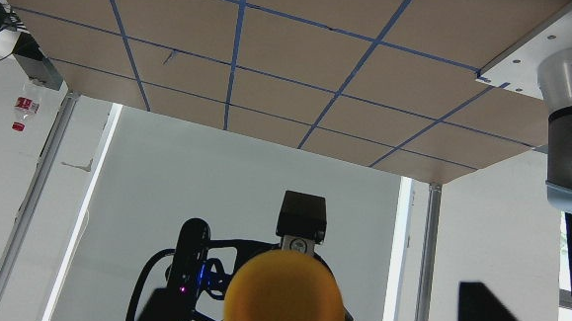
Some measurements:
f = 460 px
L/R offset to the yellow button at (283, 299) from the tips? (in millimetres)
left: 11 millimetres
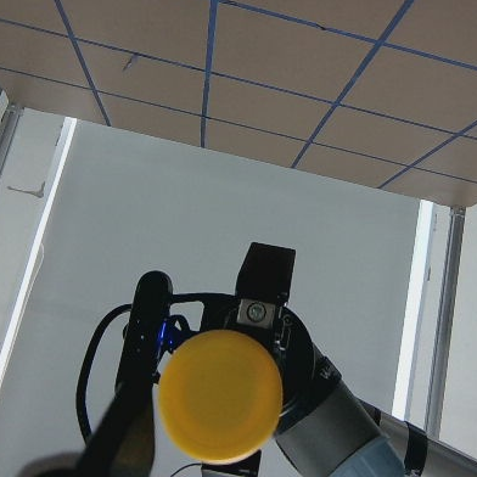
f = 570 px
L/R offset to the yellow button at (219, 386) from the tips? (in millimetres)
left: 35 millimetres
